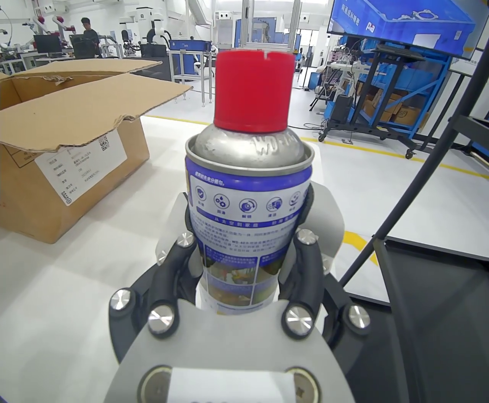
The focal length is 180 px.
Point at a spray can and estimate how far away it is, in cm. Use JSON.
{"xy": [248, 167], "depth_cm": 6.9}
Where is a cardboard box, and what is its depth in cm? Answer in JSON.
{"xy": [72, 136], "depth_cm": 12.7}
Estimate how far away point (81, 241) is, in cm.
22.9
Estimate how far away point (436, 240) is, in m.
1.083
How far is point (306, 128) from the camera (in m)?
2.519
